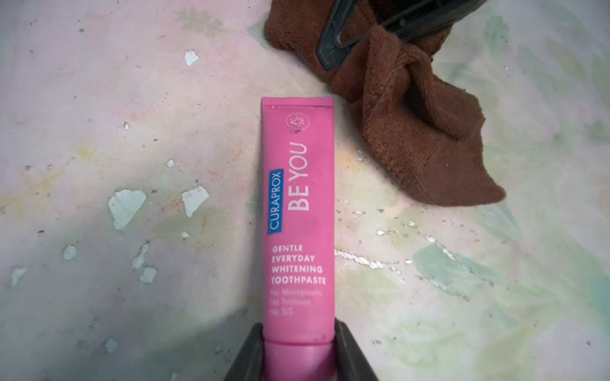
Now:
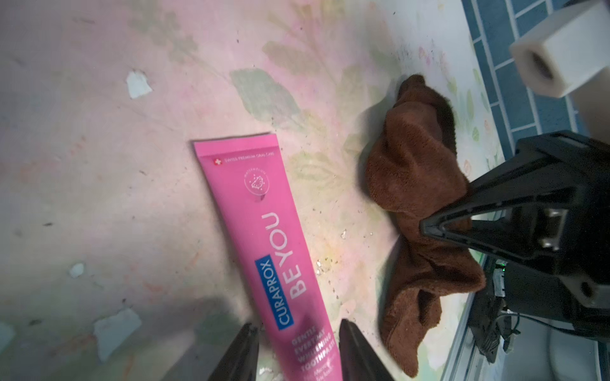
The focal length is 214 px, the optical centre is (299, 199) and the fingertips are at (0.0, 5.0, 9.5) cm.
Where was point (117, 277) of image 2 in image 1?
[192, 166]
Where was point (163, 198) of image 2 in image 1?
[212, 117]
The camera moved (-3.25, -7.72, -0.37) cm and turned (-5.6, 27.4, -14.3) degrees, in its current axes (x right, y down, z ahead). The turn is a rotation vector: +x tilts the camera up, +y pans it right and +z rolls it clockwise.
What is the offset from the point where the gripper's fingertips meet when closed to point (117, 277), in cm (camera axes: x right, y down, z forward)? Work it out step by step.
Same point in image 1: (192, 166)
Lens distortion: small
With the camera's turn undone = (192, 166) rotated by (5.6, -27.4, 14.3) degrees = (23, 64)
Disparity in y = 64 - 277 = -213 px
Pixels from centre = 64 - 199 = -135 px
Depth = (focal length * move down - pixels from centre * move ahead) / disparity = (214 * (-7.72) - (-135) * (-0.37)) / (-213) = (-1652.08 - 49.95) / (-213) = -1702.03 / (-213) = 8.0 cm
Right of the camera ~ -6.8 cm
Down from the camera ~ 2.7 cm
From the fingertips = (right, down, depth) - fingertips = (-6.8, 2.7, 8.0) - (0.0, 5.0, 9.5) = (-6.8, -2.3, -1.5) cm
Between the fingers? no
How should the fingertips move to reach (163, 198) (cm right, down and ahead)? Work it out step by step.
Same point in image 1: (212, 117)
Lens distortion: small
With the camera's turn undone = (212, 117) rotated by (5.6, -27.4, 14.3) degrees = (82, 8)
Disparity in y = 8 - 198 = -190 px
Pixels from centre = 8 - 199 = -191 px
Depth = (focal length * move down - pixels from centre * move ahead) / disparity = (214 * (-7.72) - (-191) * (-0.37)) / (-190) = (-1652.08 - 70.67) / (-190) = -1722.75 / (-190) = 9.1 cm
Right of the camera = (x - centre x) * depth / focal length = (163 - 299) * 9.1 / 214 = -5.8 cm
Down from the camera = (y - centre y) * depth / focal length = (198 - 199) * 9.1 / 214 = 0.0 cm
From the fingertips = (right, down, depth) - fingertips = (-5.8, 0.0, 9.1) - (0.0, 5.0, 9.5) = (-5.8, -5.0, -0.4) cm
Between the fingers? no
